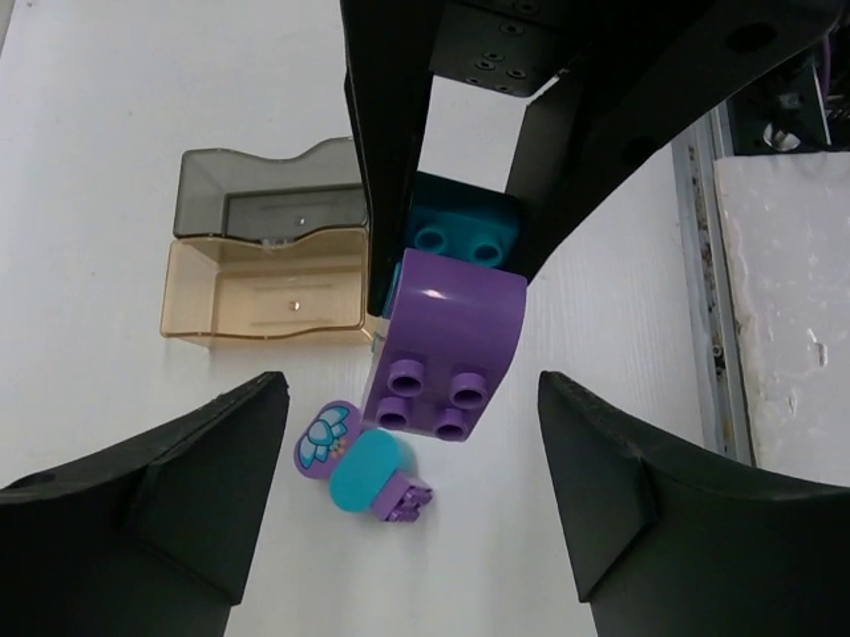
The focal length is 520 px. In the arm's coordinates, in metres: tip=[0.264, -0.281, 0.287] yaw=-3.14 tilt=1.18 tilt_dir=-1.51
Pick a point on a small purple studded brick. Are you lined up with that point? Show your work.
Small purple studded brick: pixel (446, 341)
Going straight down, the gripper lands at: (408, 382)
Gap right in the image ≈ 0.014 m
Gap up in the image ≈ 0.005 m
Image right, in the arm's axes = (cos(yaw), sin(yaw)) = (cos(-3.14), sin(-3.14)) = (-1.000, -0.002)
Image up, in the arm's axes = (-sin(yaw), cos(yaw)) = (0.002, -1.000)
Move = gap right × image right + gap up × image up = 0.014 × (-1.000, -0.002) + 0.005 × (0.002, -1.000) = (-0.014, -0.005) m
Goal = tip + move = (0.264, -0.281) + (-0.014, -0.005) = (0.250, -0.286) m
Distance to move = √((-0.014)² + (-0.005)²) = 0.015 m
Lined up (within 0.02 m)? 0.015 < 0.02, so yes
